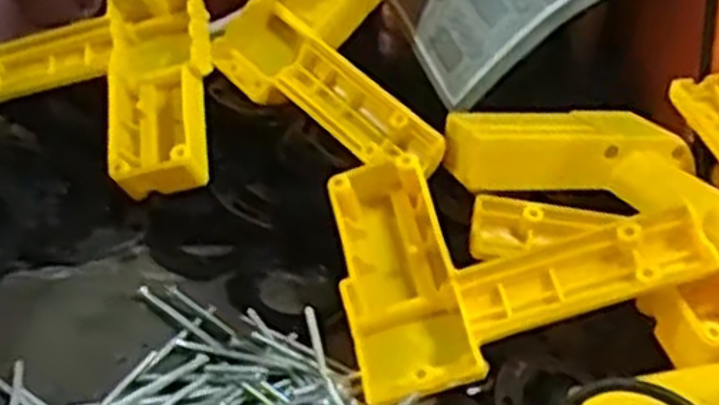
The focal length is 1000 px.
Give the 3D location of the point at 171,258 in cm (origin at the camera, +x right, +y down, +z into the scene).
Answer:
(-9.3, 2.8, 48.7)

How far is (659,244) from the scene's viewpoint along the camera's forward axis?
413 mm

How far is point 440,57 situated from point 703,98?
0.430 ft

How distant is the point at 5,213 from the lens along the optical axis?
0.490 meters

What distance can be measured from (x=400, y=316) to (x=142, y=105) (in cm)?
19.1

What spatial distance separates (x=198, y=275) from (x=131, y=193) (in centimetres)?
5.5

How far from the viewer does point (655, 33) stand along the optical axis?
0.614 metres

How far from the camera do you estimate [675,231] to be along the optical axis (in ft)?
1.349

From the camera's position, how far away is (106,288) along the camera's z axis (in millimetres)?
472

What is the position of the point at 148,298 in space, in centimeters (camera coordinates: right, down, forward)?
(-9.9, 4.5, 46.1)

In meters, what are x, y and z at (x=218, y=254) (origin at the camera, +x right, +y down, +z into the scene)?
(-0.070, 0.025, 0.489)

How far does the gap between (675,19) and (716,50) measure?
0.346 feet

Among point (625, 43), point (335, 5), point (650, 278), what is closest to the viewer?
point (650, 278)

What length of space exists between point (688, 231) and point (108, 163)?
26.8 cm

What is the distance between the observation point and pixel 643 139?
0.485 metres

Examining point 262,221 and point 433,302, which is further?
point 262,221

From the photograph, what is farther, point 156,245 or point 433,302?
point 156,245

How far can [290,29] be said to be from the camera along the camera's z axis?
58.0 centimetres

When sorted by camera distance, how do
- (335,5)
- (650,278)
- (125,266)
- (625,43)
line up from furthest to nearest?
1. (625,43)
2. (335,5)
3. (125,266)
4. (650,278)

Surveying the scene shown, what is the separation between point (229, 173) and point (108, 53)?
0.099 m

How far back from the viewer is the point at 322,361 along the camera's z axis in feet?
1.358

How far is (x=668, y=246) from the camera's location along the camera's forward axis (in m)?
0.412
